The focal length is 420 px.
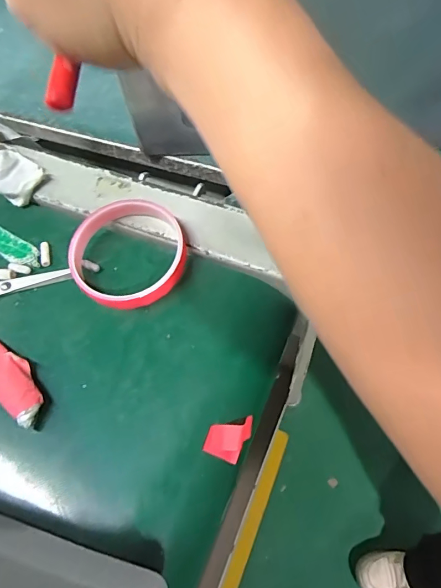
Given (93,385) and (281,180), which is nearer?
(281,180)

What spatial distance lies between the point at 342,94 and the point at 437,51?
258 mm

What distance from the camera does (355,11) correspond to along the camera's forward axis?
10.64 inches

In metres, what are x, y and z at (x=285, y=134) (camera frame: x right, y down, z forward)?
(0.017, -0.040, 0.104)

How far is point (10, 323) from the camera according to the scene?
0.317 meters

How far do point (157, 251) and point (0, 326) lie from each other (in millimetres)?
125

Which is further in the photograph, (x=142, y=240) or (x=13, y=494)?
(x=142, y=240)

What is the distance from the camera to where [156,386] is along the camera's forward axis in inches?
11.07

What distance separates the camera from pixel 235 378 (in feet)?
0.937

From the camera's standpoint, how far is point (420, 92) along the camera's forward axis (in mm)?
316

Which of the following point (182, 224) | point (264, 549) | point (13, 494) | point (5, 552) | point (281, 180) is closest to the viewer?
point (281, 180)

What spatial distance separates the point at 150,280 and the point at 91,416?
0.334 ft

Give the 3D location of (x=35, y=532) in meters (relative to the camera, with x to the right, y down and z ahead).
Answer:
(-0.101, 0.131, 0.244)

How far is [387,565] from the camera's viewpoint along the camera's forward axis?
2.698 ft

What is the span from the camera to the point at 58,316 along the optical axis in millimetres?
314

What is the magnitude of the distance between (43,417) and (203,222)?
6.97 inches

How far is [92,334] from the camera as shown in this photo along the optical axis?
30.3 cm

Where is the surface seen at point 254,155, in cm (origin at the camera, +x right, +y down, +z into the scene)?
(0.9, -3.7, 10.9)

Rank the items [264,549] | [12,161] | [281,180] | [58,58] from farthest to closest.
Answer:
[264,549]
[12,161]
[58,58]
[281,180]

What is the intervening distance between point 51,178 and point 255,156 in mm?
311

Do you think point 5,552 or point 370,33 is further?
point 370,33

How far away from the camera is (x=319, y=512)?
2.991ft

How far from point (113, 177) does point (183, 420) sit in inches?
8.32
